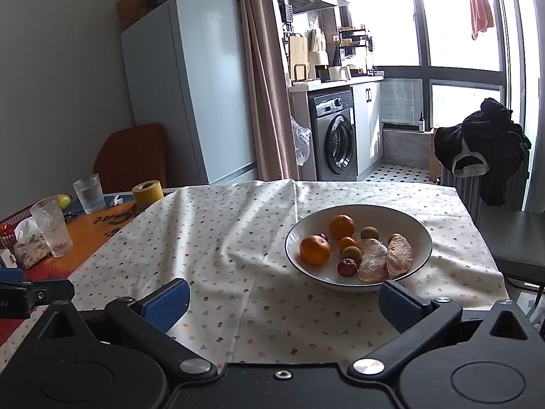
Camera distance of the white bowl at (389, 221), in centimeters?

Roughly 45.2cm from the viewpoint.

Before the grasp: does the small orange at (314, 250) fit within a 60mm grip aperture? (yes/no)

yes

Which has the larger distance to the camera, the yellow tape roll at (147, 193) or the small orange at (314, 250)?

the yellow tape roll

